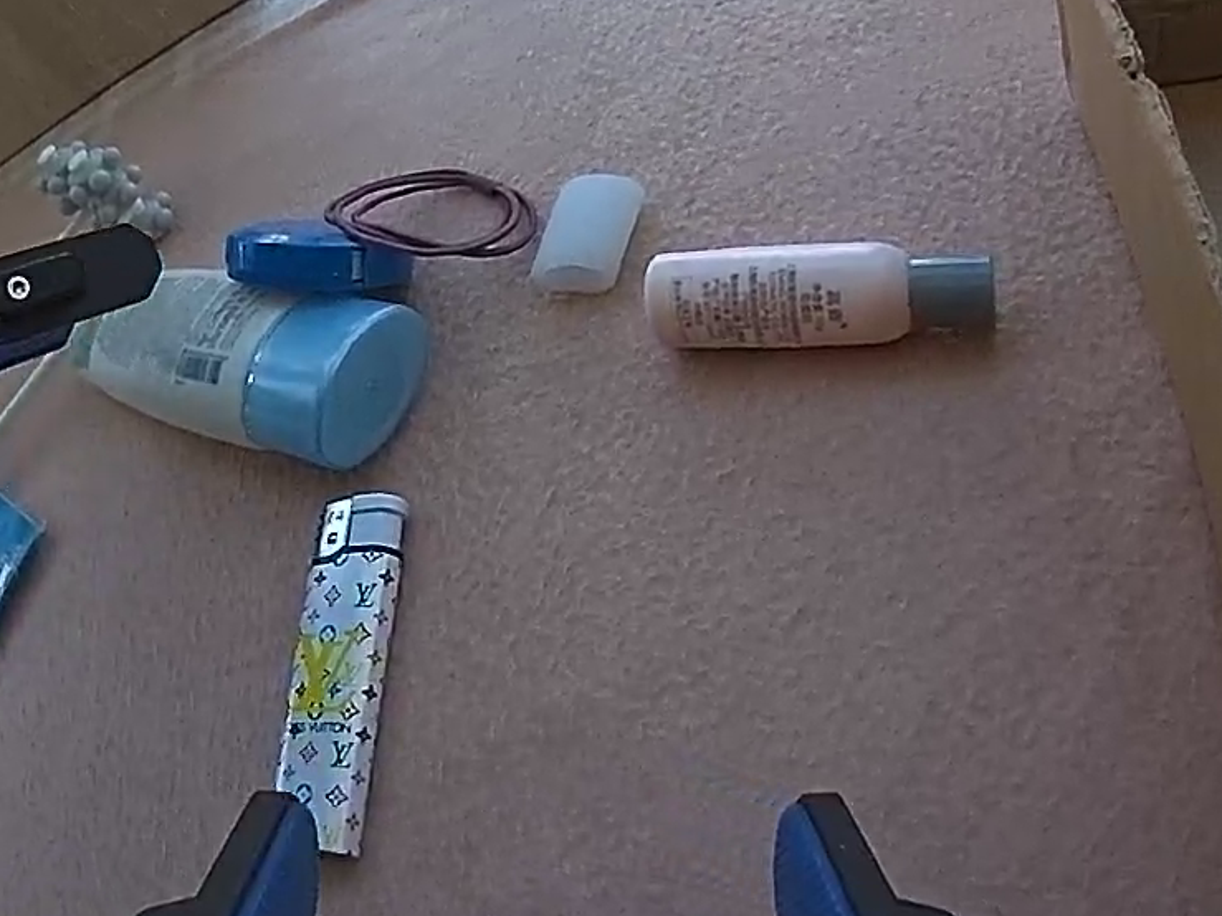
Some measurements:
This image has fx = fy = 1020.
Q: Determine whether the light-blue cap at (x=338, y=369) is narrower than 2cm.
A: No
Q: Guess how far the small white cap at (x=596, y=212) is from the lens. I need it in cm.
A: 23.3cm
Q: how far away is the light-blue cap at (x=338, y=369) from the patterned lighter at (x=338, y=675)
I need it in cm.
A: 6.9cm
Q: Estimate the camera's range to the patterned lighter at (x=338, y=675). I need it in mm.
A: 215mm
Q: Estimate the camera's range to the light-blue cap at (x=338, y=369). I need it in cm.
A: 22.7cm
